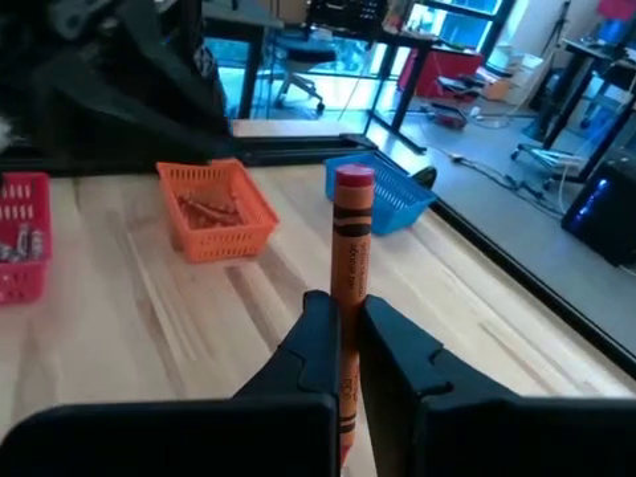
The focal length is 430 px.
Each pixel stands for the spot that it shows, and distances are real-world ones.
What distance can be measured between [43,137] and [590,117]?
465.4cm

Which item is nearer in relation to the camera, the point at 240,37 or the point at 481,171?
the point at 240,37

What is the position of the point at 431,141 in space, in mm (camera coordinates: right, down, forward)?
(959, -823, 3628)

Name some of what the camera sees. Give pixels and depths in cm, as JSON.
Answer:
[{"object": "orange crayon", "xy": [350, 225], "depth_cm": 9.4}]

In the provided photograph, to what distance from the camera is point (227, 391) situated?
1.238 ft

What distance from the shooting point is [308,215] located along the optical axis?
64.3cm

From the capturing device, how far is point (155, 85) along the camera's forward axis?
0.721 feet

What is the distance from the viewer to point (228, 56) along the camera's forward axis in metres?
2.959

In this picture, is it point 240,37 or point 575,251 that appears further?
point 575,251

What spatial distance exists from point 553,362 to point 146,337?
0.462 metres

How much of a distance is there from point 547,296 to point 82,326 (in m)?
0.585

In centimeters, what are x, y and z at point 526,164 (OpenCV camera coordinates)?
(182.2, -64.1, 373.4)

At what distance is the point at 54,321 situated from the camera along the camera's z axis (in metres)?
0.389

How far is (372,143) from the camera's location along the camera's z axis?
878 mm

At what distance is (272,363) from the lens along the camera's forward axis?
2.65 inches

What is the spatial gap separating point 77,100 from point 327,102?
362.2cm

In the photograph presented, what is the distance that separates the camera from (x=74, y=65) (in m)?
0.185

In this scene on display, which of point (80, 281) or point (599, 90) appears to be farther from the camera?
point (599, 90)
